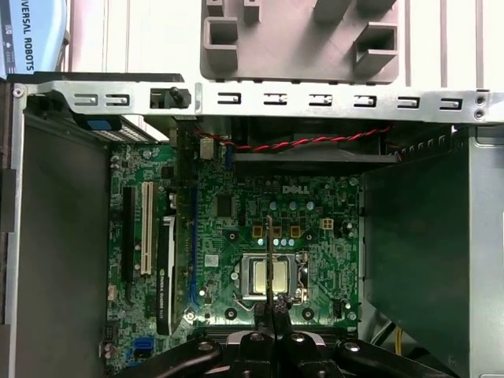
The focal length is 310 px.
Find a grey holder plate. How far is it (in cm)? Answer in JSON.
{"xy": [333, 41], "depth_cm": 32.1}
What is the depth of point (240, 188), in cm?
30.6
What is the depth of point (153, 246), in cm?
29.1
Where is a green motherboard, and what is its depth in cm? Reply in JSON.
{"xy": [221, 208], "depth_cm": 30.4}
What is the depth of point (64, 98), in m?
0.147
